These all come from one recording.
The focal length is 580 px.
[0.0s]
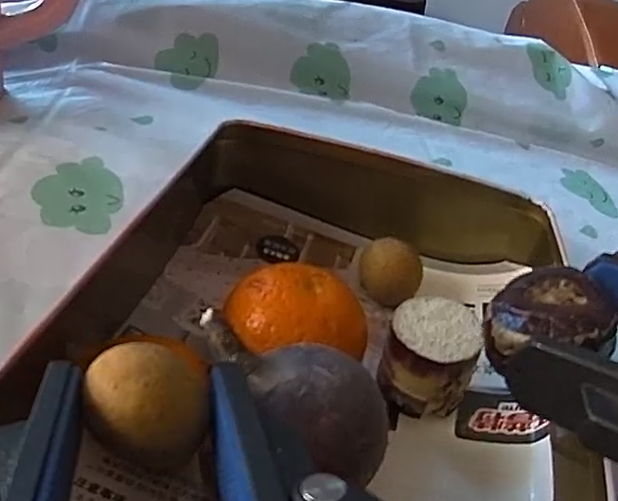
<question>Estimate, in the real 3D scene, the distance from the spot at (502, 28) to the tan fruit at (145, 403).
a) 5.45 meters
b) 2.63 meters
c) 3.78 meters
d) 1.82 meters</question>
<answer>b</answer>
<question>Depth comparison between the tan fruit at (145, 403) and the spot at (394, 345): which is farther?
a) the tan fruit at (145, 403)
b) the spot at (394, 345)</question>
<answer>b</answer>
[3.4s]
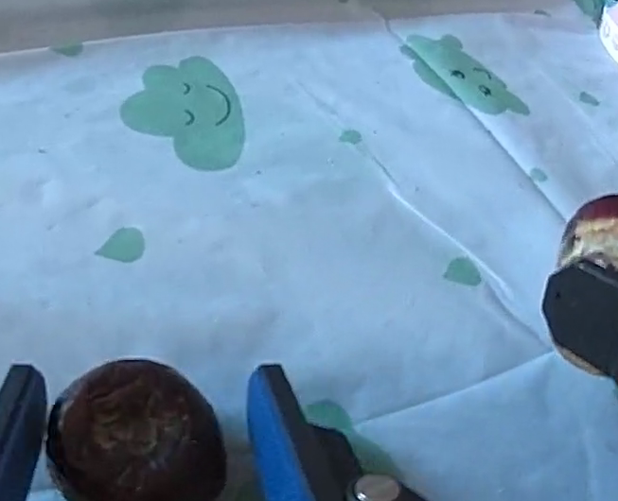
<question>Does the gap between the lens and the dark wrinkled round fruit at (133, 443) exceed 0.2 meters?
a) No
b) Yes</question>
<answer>a</answer>
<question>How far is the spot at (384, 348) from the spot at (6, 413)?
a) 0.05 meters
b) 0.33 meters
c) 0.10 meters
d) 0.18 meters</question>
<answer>c</answer>
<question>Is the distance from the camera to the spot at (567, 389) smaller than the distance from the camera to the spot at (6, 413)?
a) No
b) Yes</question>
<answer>a</answer>
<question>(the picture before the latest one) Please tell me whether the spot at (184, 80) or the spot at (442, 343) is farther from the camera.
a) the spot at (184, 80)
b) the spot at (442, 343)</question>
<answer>a</answer>
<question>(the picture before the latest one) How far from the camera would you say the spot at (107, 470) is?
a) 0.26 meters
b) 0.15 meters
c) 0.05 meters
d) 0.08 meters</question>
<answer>b</answer>
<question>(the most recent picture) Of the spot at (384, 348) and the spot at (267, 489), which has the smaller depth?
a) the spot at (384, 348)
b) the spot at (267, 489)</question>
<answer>b</answer>
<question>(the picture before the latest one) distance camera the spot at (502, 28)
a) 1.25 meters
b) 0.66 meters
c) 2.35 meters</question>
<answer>c</answer>
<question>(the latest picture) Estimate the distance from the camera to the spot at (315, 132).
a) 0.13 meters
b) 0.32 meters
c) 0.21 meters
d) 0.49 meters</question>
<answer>c</answer>
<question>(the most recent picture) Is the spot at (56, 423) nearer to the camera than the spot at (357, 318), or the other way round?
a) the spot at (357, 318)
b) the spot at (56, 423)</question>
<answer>b</answer>
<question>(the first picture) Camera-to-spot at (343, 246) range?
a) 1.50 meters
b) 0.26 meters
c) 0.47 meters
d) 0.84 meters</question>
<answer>b</answer>
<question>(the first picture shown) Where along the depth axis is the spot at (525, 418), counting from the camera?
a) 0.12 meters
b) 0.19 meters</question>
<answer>b</answer>
